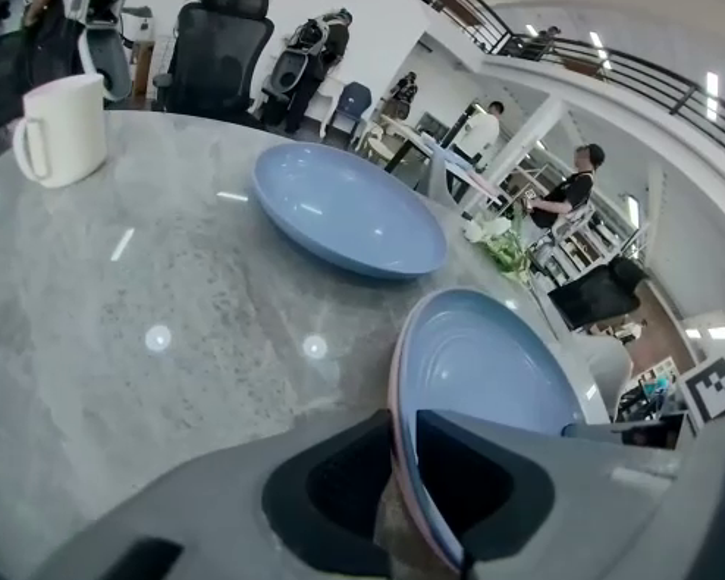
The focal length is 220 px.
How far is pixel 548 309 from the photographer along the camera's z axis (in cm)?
43.7

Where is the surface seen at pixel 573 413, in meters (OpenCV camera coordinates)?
(0.216, 0.131, 0.148)

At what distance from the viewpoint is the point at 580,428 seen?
5.09 inches

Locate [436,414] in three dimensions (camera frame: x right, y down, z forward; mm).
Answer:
(31, 56, 86)

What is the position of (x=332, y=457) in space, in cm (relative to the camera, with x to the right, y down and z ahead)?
(-1.2, 5.4, 6.2)

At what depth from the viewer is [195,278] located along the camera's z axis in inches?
5.71

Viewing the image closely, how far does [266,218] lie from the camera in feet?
0.694

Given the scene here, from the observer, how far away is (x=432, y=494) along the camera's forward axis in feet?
0.247

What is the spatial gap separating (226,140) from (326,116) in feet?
9.951

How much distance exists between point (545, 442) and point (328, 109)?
3496 mm

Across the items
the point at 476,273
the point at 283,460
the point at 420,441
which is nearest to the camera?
the point at 283,460

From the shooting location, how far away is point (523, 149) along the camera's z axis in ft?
7.758

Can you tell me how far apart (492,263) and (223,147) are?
0.514 meters

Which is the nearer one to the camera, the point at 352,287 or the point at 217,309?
the point at 217,309

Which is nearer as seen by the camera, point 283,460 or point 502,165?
point 283,460

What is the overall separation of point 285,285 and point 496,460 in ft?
0.558

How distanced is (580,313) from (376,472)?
151.8cm

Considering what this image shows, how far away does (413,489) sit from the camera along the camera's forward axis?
0.262ft

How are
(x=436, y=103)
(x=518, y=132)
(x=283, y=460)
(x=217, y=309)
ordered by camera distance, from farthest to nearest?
(x=436, y=103), (x=518, y=132), (x=217, y=309), (x=283, y=460)

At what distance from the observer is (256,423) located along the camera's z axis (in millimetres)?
108

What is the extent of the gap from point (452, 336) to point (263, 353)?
14.5cm

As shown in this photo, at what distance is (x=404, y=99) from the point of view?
3.709 meters
